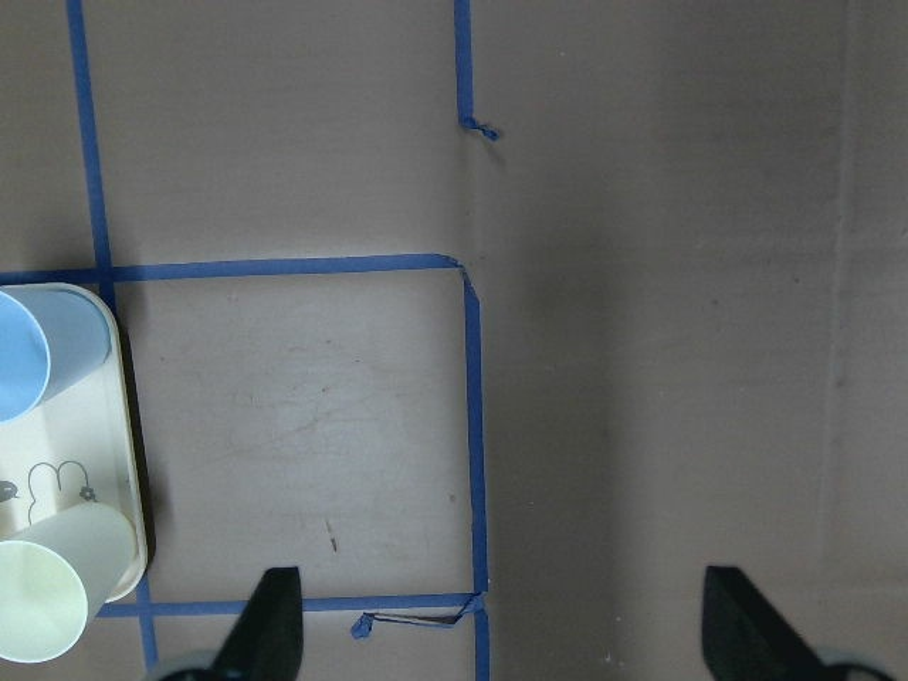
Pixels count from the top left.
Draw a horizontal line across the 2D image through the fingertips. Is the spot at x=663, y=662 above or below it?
The spot at x=663, y=662 appears below the fingertips in the 2D image.
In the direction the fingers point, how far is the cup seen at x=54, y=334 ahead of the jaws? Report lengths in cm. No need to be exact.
I'd say 21cm.
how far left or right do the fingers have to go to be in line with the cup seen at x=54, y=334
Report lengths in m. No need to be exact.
That's 0.24m to the left.
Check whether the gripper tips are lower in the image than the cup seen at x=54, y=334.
Yes.
